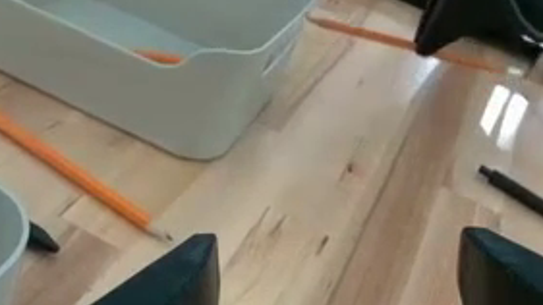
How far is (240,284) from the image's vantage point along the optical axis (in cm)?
30.8

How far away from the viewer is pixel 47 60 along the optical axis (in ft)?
1.189

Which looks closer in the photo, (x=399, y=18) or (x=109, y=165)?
(x=109, y=165)

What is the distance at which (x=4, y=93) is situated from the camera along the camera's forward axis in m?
0.372

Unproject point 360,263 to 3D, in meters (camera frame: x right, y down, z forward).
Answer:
(0.048, 0.061, 0.341)

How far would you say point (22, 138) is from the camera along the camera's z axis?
341mm

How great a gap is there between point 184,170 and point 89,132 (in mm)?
60

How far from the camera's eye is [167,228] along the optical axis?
32.3 cm

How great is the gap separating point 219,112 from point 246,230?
67mm

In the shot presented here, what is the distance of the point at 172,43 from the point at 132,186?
15.9 centimetres

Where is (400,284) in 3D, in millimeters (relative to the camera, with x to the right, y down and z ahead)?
(70, 71, 336)

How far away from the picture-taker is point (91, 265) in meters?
0.292

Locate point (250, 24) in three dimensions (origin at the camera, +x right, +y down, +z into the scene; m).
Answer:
(-0.015, -0.092, 0.449)

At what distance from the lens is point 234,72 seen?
0.328 meters

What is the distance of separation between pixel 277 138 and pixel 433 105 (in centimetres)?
15.8

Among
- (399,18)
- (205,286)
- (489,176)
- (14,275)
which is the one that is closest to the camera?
(205,286)

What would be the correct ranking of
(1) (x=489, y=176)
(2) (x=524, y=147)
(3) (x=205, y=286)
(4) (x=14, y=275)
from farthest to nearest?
(2) (x=524, y=147), (1) (x=489, y=176), (4) (x=14, y=275), (3) (x=205, y=286)

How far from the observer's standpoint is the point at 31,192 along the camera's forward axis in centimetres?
31.8

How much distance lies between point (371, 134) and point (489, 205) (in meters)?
0.093

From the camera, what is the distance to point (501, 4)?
1.291ft

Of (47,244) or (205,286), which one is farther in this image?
(47,244)

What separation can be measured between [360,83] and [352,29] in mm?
92

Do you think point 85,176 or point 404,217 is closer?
point 85,176
